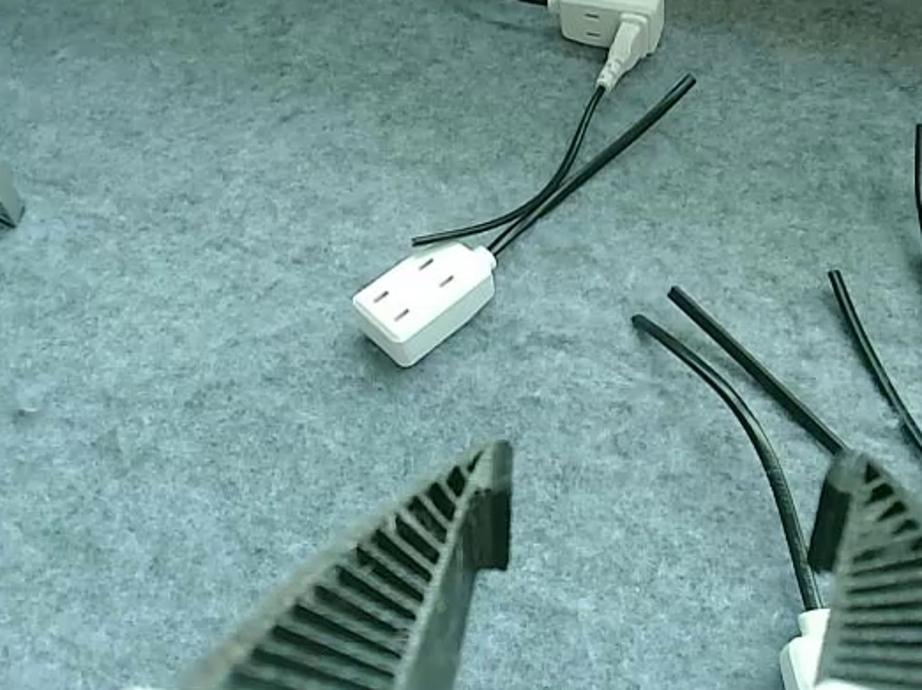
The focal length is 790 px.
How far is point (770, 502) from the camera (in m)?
0.27
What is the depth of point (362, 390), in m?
0.30
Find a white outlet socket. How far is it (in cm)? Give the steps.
Pixel: (426, 300)
Opposite edges: (372, 340), (486, 248)
Span in pixels = sqrt((486 - 372)^2 + (340 - 248)^2) = 146 px
Physical span: about 5.6 cm
Depth = focal length * physical span / span in pixels = 790 * 5.6 / 146 = 30.3 cm
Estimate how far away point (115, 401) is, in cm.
30.4
